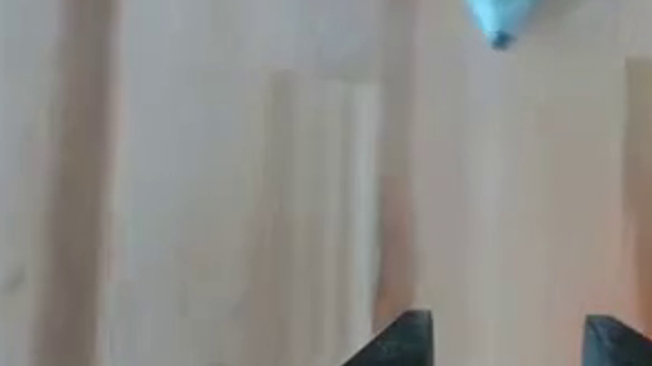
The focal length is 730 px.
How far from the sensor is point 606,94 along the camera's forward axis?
0.26 meters

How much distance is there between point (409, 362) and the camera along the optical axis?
0.285ft

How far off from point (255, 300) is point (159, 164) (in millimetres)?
55

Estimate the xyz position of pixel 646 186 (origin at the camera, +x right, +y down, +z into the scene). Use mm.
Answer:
(122, 1, 262)

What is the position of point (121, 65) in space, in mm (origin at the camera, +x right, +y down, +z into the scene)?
(-65, -38, 253)

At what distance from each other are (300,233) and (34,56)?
3.95 inches

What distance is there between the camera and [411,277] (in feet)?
0.83

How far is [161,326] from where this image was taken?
0.806ft

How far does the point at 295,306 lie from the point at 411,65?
0.307 feet

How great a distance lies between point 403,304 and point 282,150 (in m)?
0.07

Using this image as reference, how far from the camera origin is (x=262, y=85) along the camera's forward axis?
255 millimetres

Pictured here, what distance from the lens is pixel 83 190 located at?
0.25m

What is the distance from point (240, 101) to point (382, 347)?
171mm

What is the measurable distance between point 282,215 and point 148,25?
0.249ft

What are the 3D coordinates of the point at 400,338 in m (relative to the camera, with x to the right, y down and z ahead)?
(0.010, 0.021, 0.097)

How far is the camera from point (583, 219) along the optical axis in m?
0.26

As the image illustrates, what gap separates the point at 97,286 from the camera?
246mm

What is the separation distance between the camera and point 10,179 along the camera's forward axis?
0.25m
